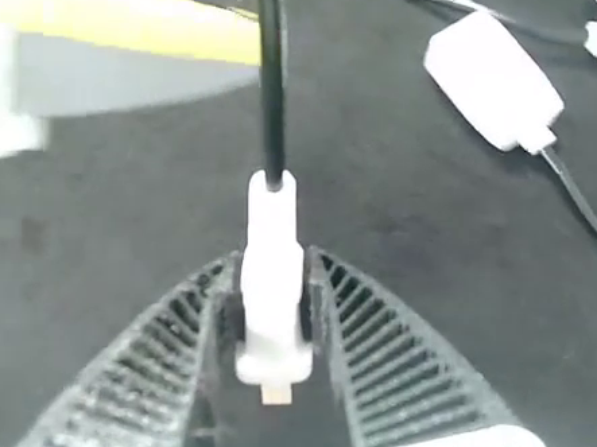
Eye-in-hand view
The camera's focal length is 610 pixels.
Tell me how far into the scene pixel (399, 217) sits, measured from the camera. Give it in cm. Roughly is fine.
24 cm
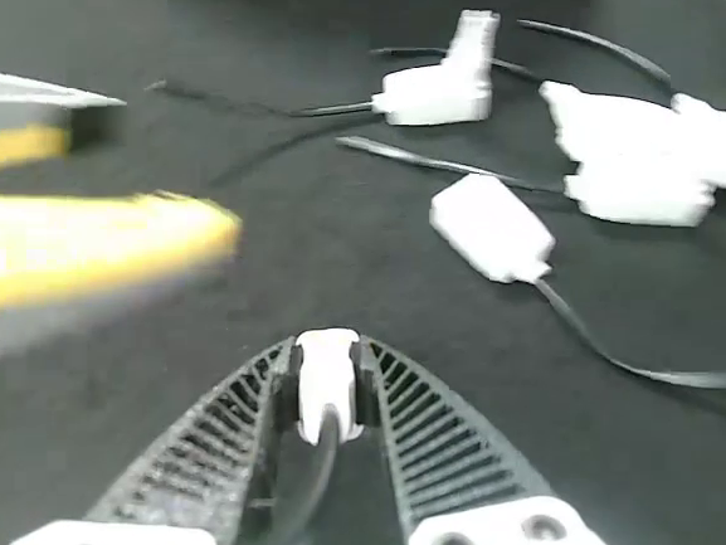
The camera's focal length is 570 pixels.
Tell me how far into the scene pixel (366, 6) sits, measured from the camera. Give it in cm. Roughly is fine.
38 cm
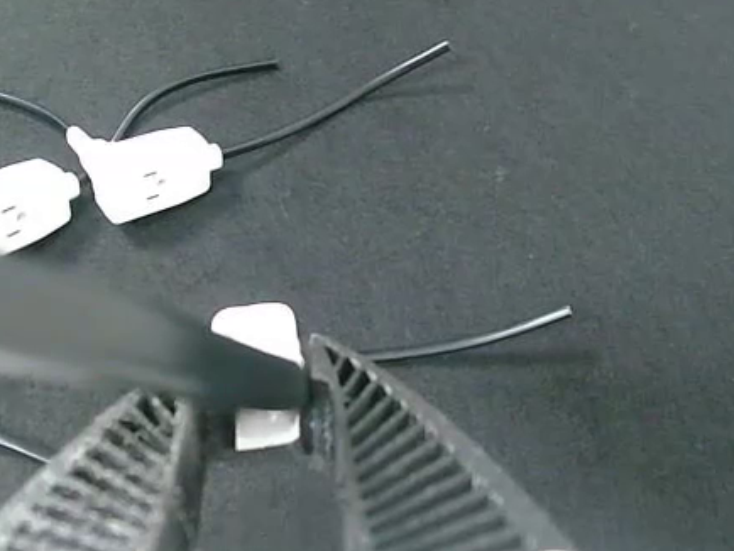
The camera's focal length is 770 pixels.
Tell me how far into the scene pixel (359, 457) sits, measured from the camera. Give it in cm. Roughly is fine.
10 cm
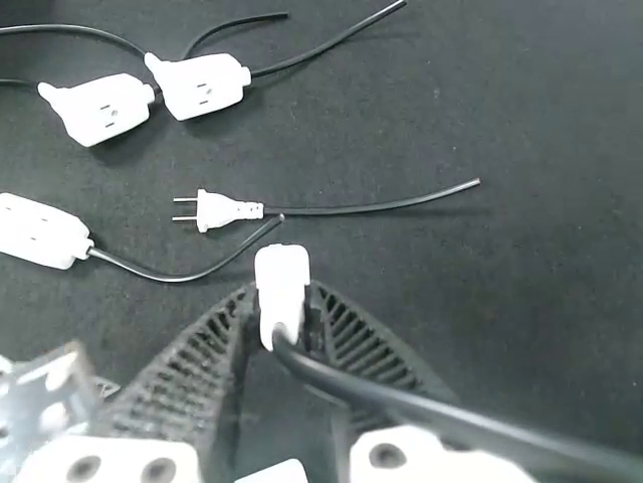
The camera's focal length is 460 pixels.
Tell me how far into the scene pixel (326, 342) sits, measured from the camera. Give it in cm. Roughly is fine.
11 cm
